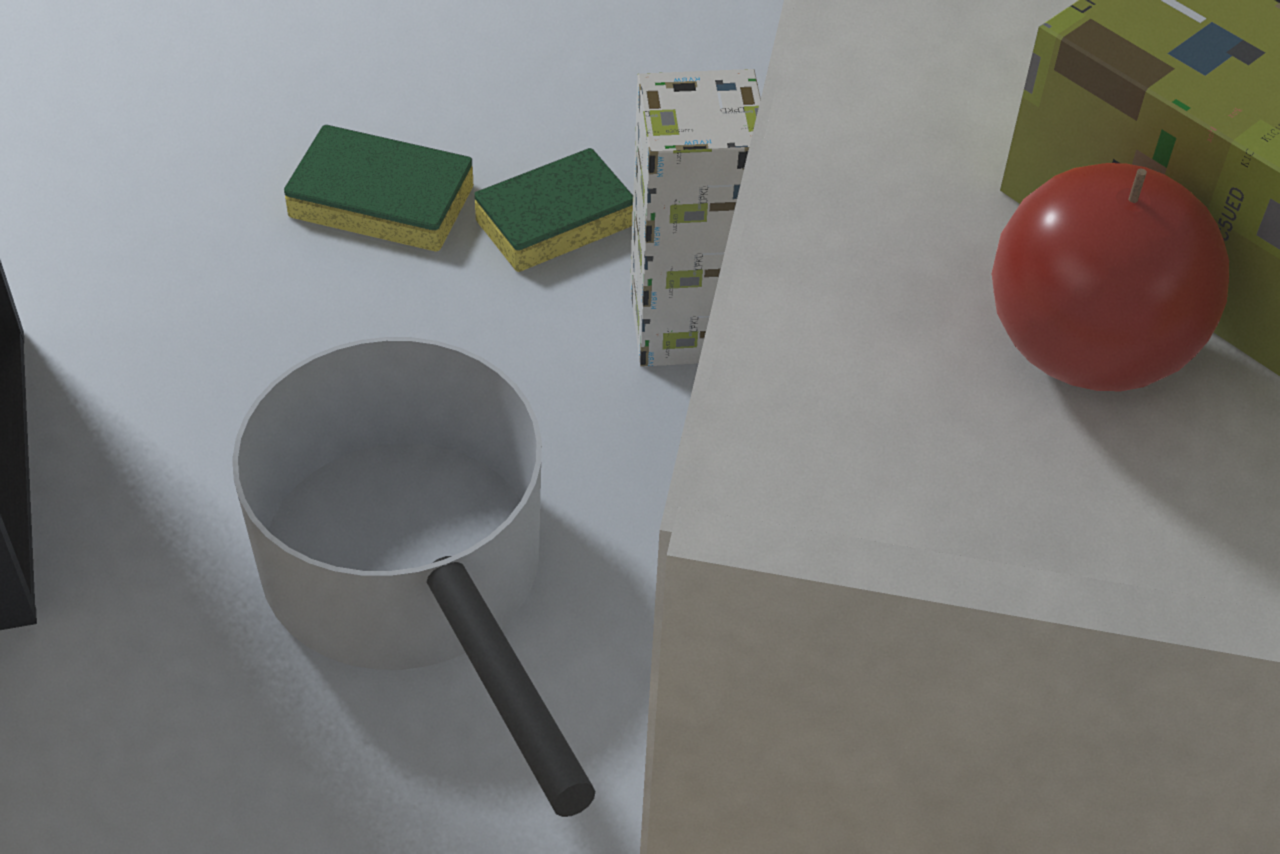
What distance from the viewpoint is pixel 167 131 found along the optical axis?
1.348 m

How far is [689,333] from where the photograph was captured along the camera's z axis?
1196 mm

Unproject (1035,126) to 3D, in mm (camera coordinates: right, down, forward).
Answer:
(120, -91, 574)

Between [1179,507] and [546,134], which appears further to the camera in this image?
[546,134]

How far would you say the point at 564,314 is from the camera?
124.5 centimetres

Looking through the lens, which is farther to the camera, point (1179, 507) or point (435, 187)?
point (435, 187)

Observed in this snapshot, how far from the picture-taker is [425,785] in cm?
101.9

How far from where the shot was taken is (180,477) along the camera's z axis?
1.149m

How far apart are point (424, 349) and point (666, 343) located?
0.174 m

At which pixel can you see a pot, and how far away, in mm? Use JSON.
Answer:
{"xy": [405, 498], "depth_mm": 1139}

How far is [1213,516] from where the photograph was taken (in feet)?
1.708

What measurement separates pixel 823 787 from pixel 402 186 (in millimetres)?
781

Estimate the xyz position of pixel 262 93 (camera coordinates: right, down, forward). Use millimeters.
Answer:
(-275, -243, 1377)

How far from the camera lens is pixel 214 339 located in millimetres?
1222

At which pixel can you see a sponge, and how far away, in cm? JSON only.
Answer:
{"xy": [554, 209], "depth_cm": 127.0}

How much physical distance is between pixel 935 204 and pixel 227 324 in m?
0.729

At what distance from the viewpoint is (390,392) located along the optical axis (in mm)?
1130

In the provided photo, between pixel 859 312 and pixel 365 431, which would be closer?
pixel 859 312

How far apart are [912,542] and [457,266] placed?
79.6cm
